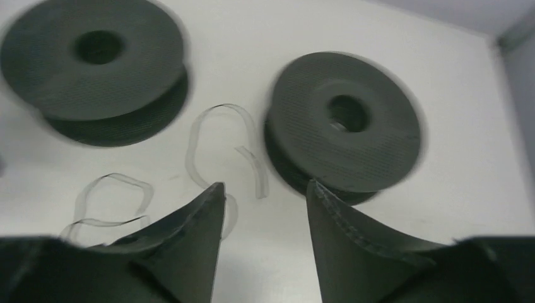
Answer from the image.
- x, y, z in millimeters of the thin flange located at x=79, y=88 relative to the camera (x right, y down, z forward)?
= (-197, -66, 287)
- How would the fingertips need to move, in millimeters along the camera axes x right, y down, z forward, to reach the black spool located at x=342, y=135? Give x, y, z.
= (91, -36, 162)
